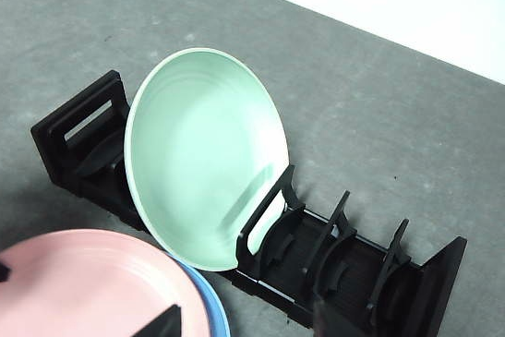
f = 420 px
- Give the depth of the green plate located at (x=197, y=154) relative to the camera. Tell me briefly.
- 39.6cm, roughly.
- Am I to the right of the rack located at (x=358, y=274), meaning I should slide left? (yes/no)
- no
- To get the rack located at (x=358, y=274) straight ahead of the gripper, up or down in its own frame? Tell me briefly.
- It's down in the gripper's frame.
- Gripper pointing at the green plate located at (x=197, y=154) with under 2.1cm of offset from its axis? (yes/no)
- no
